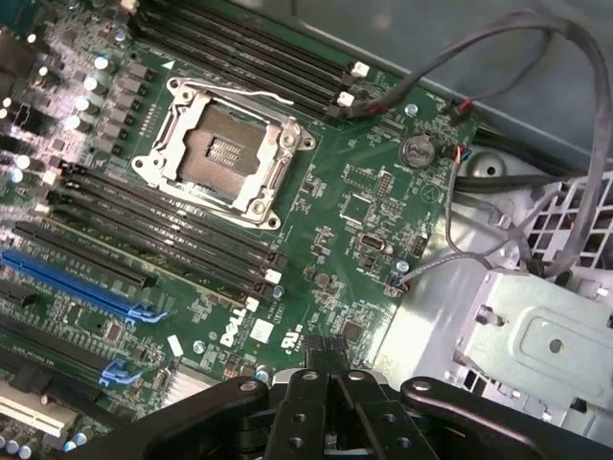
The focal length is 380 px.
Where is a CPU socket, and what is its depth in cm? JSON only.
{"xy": [224, 149], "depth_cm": 24.1}
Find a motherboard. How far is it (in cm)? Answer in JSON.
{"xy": [201, 220], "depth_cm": 23.9}
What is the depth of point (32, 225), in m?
0.24
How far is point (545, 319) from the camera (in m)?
0.16
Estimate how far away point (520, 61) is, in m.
0.19
